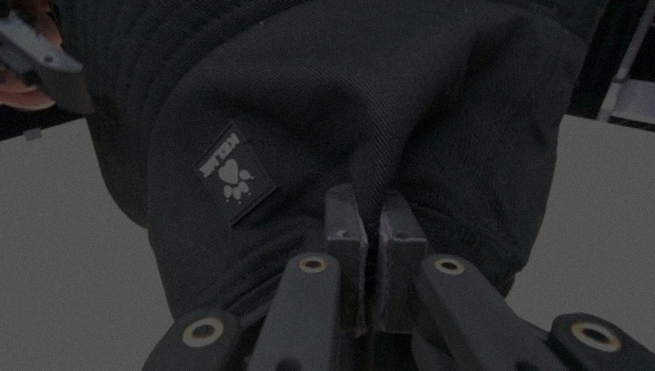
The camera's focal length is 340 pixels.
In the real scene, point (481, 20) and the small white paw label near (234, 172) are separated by 10 cm, point to point.
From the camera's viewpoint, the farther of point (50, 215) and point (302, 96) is point (50, 215).
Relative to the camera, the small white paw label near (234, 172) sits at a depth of 11 cm.
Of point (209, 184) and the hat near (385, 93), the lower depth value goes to the hat near (385, 93).
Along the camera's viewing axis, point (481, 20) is 11 cm out.
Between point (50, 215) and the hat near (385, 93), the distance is 38 cm.
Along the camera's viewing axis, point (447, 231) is 10 cm out.
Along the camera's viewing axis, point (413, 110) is 9 cm out.
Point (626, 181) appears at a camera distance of 31 cm.
